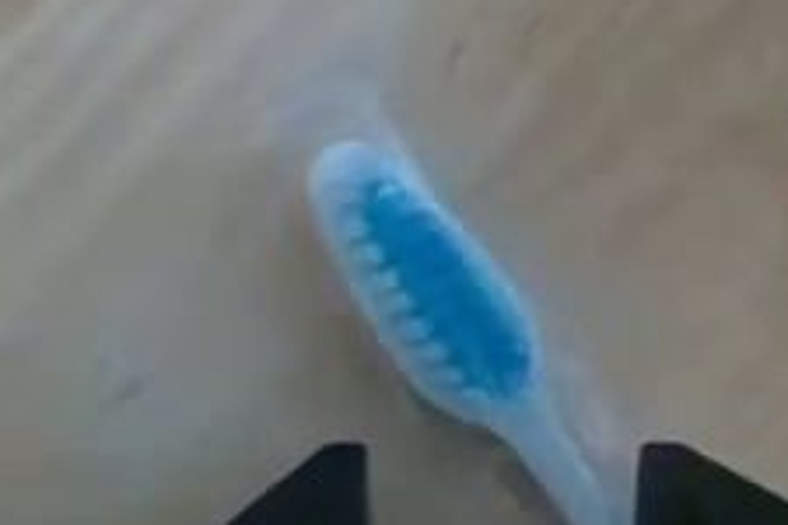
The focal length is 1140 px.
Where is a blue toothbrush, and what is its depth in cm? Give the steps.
Location: (436, 295)
Edges: (452, 415), (540, 351)
Apparent size = √((540 - 452)² + (415 - 351)²) = 109 px
Real size ≈ 1.1 cm
Depth = focal length × real size / apparent size = 1140 × 1.1 / 109 = 11.5 cm
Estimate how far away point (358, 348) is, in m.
0.11
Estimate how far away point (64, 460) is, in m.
0.10
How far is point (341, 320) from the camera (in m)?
0.11
